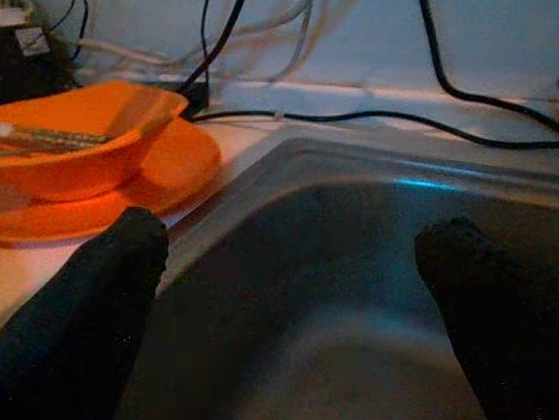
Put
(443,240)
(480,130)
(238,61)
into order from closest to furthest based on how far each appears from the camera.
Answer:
(443,240) → (480,130) → (238,61)

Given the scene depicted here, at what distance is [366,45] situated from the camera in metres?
0.387

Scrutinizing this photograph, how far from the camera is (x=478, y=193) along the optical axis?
1.017 ft

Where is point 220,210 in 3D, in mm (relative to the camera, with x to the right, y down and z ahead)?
(-46, 0, 298)

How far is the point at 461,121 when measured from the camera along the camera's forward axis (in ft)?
1.211

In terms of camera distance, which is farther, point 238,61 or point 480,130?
point 238,61

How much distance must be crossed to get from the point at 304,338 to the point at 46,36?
1.850 ft

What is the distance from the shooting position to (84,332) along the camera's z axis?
0.061 metres

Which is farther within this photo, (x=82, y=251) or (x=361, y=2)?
(x=361, y=2)

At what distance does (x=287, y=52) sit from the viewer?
0.431 meters

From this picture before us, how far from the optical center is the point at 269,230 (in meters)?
0.316

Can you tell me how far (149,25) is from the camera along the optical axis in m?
0.490

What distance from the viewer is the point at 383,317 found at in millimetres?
388

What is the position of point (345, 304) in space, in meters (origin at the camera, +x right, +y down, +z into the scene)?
(0.066, 0.094, 0.390)

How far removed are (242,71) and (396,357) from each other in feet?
1.188

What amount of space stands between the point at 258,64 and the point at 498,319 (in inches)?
17.06

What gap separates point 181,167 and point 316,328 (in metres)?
0.203

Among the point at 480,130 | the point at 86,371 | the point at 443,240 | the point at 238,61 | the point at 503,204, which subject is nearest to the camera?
the point at 86,371

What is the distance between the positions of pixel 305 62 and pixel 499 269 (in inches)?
15.55

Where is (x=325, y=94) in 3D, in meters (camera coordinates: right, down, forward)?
(0.051, -0.129, 0.429)

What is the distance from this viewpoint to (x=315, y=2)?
0.387 m

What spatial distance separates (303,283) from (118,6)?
441 mm

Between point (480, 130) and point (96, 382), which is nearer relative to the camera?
point (96, 382)
